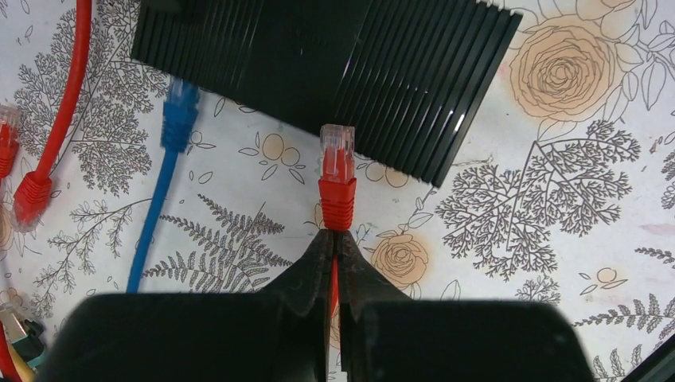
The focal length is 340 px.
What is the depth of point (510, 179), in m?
0.15
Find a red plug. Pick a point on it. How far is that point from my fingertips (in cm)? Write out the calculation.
Where the fingertips would meet: at (334, 237), depth: about 14.9 cm
Red plug: at (338, 181), depth: about 13.1 cm
Forward = object depth - fingertip depth = 13.1 - 14.9 = -1.8 cm
Right of the fingertips: about 0.2 cm
Down from the fingertips: about -2.4 cm
Distance = sqrt(forward^2 + right^2 + down^2) = sqrt((-1.8)^2 + 0.2^2 + (-2.4)^2) = 3.0 cm
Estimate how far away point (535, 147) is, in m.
0.14
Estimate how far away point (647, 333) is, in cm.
15.1
